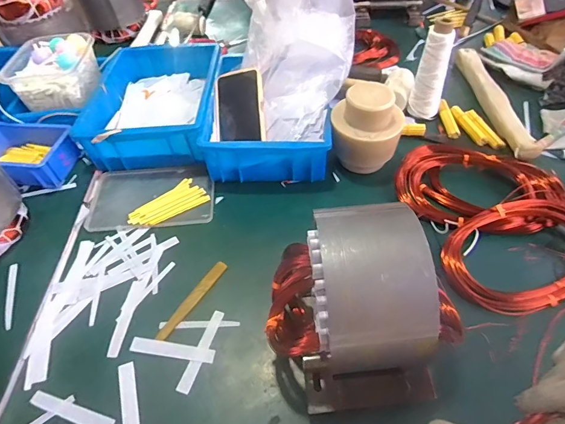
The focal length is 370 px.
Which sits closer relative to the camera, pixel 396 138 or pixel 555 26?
pixel 396 138

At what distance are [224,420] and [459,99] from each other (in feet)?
2.498

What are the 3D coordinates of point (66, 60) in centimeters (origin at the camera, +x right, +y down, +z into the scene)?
(-36.1, -25.4, 64.4)

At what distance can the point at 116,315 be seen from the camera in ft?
1.566

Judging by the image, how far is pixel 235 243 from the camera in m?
0.535

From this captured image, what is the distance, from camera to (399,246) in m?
0.294

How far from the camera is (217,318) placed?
468mm

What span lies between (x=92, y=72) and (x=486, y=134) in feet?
2.423

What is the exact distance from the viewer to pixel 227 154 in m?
0.566

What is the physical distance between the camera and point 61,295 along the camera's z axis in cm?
49.9

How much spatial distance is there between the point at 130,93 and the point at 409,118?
54.8 centimetres

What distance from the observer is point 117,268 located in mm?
521

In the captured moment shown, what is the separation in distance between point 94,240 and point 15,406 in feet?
0.708

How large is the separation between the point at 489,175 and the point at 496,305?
0.252 metres

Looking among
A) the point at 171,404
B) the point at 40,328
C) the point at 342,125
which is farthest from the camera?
the point at 342,125

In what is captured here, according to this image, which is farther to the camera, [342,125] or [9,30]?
[9,30]

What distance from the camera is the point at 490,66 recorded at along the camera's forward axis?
78.9 centimetres

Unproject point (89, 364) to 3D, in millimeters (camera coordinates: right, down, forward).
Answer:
(-222, 176, 442)

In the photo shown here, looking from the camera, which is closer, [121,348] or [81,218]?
[121,348]

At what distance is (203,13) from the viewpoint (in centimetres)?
93.2

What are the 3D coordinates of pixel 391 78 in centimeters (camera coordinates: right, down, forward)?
(21.7, -26.5, 71.8)

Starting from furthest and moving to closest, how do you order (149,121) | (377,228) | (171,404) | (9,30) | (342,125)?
(9,30) → (149,121) → (342,125) → (171,404) → (377,228)

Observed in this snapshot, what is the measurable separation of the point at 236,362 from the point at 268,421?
73 mm
